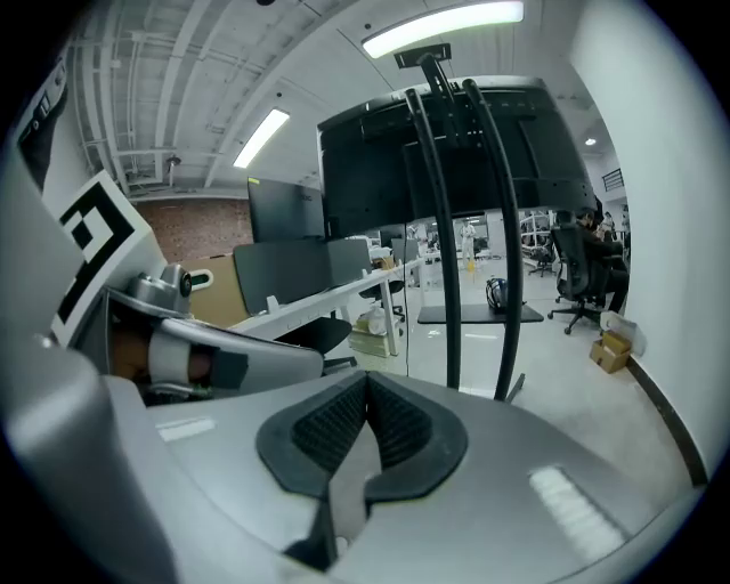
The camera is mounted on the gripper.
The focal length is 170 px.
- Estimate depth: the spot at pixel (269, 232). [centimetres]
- Around 67 centimetres.
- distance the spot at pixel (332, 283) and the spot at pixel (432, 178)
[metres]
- Around 0.61 metres.
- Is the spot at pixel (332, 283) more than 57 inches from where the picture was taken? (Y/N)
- N.
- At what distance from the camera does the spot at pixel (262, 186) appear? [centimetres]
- Around 62 centimetres.
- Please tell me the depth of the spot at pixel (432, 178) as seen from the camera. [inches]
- Around 18 inches.
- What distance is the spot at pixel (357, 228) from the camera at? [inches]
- Around 27 inches.
